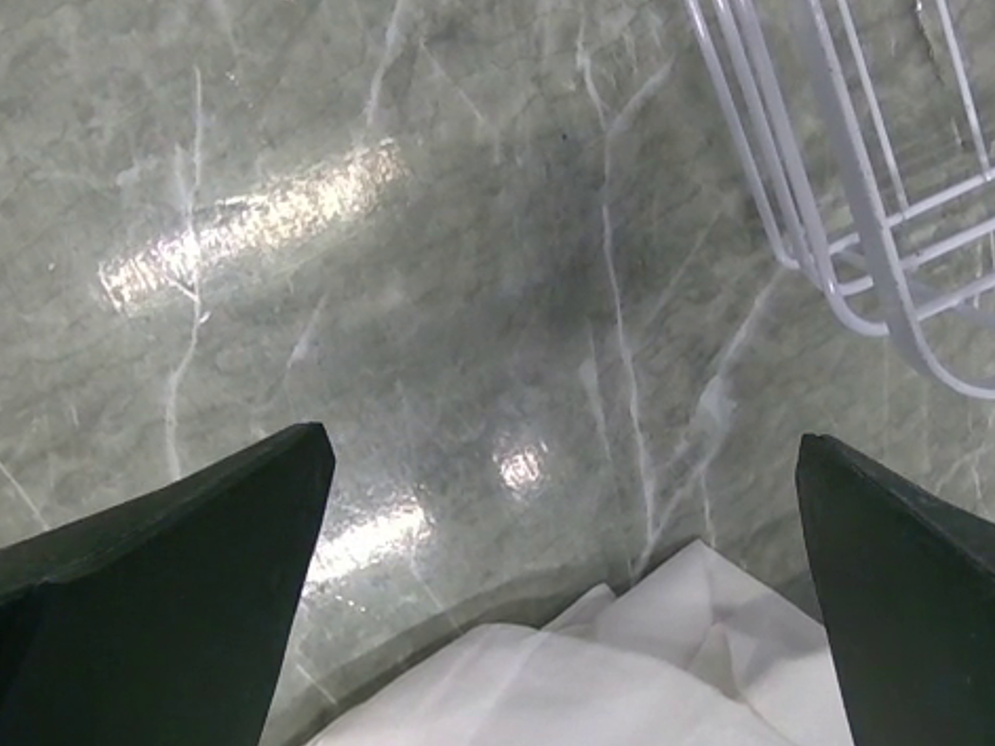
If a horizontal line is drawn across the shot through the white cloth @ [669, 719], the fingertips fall above it.
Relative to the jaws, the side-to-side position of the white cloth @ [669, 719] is 28mm to the right.
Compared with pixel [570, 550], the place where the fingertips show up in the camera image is higher.
